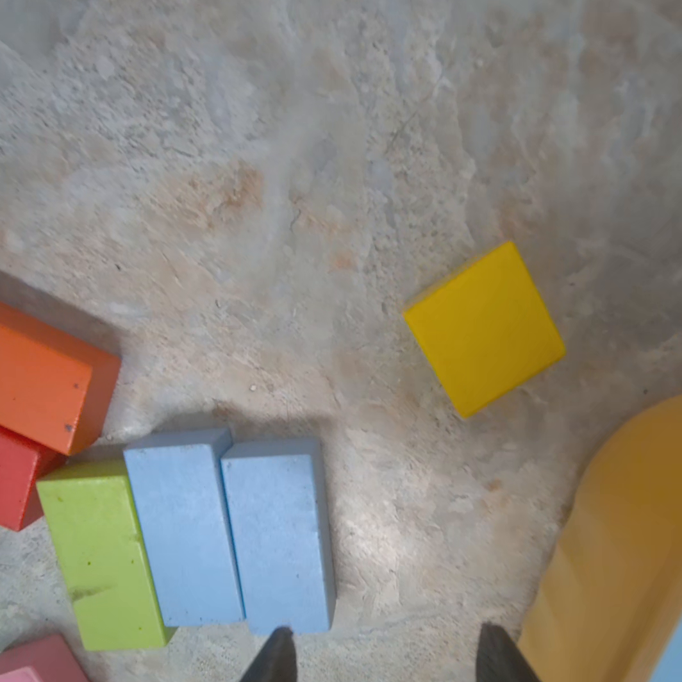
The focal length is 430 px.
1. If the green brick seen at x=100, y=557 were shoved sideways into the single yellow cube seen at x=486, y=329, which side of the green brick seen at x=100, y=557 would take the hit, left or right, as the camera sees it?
right
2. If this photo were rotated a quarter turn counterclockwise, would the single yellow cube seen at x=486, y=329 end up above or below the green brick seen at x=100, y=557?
above
